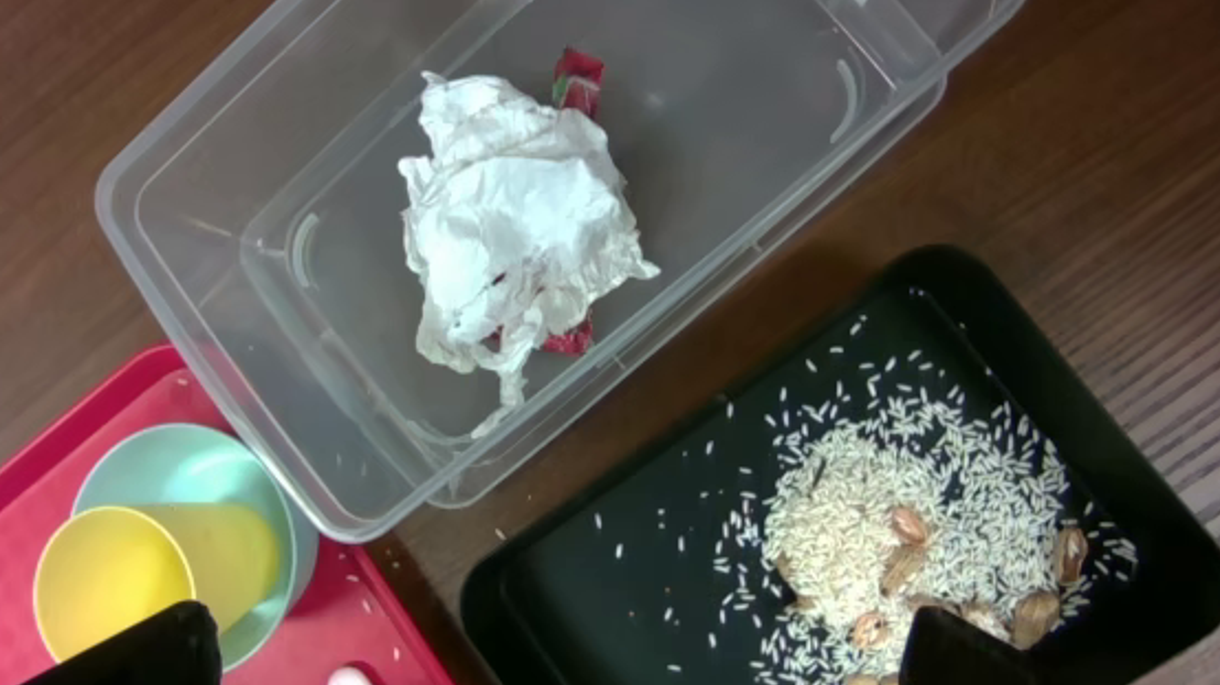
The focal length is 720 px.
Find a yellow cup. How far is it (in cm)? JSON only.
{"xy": [137, 558], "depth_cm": 32.3}
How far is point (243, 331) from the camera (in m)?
0.317
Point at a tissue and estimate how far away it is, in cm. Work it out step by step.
Location: (518, 216)
Endpoints: (413, 270), (623, 190)
Span in pixels = √((623 - 413)² + (270 - 190)²) = 225 px
Physical span ≈ 10.0 cm
Distance from the camera = focal length · physical span / span in pixels = 720 · 10.0 / 225 = 32.0 cm
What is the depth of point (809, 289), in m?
0.340
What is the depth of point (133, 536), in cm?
31.7
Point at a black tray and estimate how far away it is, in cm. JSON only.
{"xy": [578, 644], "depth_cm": 35.0}
